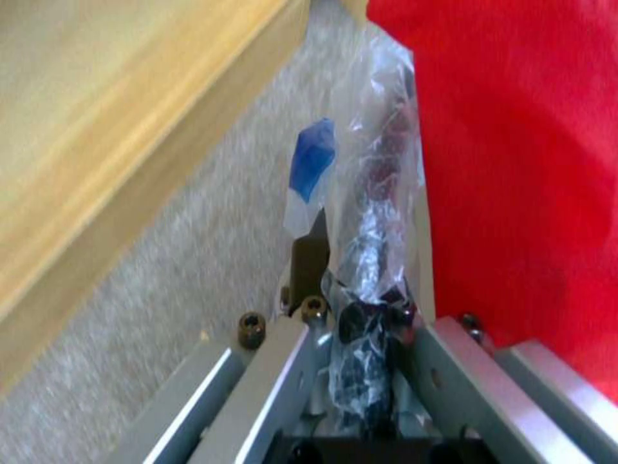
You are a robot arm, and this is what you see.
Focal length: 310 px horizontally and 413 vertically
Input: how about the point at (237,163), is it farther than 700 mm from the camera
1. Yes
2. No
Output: 2
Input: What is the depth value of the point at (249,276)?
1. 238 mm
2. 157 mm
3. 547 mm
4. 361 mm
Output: 4
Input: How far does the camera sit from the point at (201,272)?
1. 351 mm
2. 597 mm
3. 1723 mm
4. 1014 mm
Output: 1
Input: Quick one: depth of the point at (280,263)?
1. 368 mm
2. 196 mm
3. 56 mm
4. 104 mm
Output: 1
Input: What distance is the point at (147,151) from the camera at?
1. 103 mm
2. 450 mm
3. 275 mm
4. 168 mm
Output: 3
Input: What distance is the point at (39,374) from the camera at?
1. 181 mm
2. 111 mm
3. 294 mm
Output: 3
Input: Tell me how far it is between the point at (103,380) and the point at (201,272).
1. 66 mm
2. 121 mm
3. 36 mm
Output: 2
